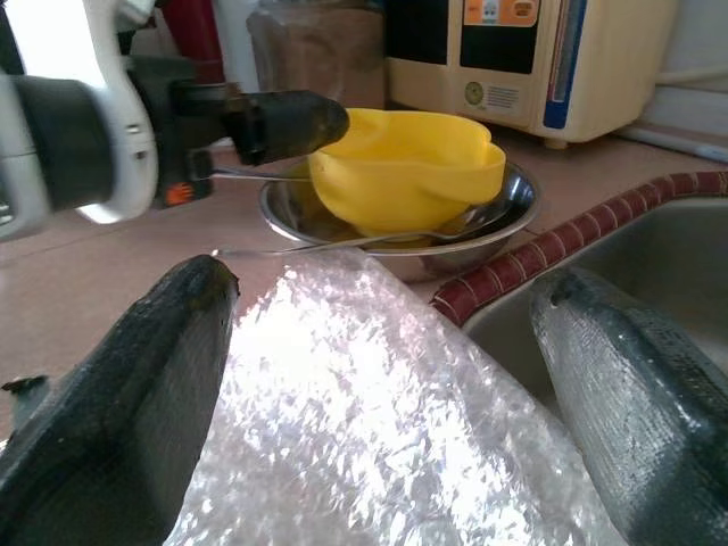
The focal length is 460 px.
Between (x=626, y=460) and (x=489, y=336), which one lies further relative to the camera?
(x=489, y=336)

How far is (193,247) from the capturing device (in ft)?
0.946

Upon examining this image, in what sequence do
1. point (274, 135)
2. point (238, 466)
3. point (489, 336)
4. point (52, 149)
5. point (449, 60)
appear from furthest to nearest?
point (449, 60)
point (489, 336)
point (274, 135)
point (52, 149)
point (238, 466)

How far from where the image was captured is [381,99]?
475 millimetres

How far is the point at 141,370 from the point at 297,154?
0.583 ft

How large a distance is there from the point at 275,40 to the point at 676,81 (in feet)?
1.220

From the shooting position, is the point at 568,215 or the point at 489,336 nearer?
the point at 489,336

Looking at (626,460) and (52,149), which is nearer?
(626,460)

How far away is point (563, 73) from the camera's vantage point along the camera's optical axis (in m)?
0.334

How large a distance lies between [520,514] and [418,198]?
0.528 ft

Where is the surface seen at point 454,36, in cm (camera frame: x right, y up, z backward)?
(8.2, 19.8, -39.5)

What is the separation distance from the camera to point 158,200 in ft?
0.600

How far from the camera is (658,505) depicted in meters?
0.061

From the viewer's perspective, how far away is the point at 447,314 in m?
0.233

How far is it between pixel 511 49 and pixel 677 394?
0.359 m

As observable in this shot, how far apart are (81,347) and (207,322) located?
17.1 cm

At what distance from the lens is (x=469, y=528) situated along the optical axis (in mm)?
103

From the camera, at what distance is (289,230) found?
0.246 metres

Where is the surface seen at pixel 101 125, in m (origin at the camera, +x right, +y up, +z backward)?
(-0.090, 0.049, -0.160)

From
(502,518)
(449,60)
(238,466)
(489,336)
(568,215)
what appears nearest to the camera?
(502,518)

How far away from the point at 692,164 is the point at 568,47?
14.1 centimetres

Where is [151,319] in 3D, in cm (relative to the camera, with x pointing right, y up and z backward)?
(-3.2, -0.8, -7.0)

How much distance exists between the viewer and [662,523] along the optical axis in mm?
60
